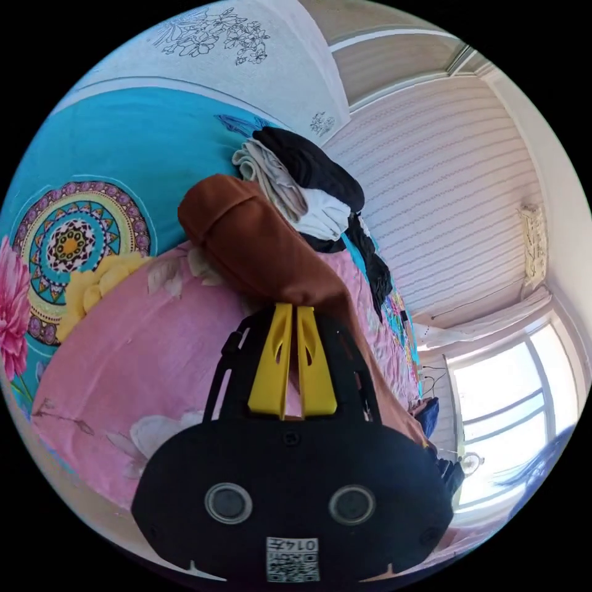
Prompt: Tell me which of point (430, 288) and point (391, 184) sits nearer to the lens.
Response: point (391, 184)

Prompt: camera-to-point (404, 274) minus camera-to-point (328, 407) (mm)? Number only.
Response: 1787

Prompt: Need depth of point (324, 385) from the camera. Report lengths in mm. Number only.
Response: 69

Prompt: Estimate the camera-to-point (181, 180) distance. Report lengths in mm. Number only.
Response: 200

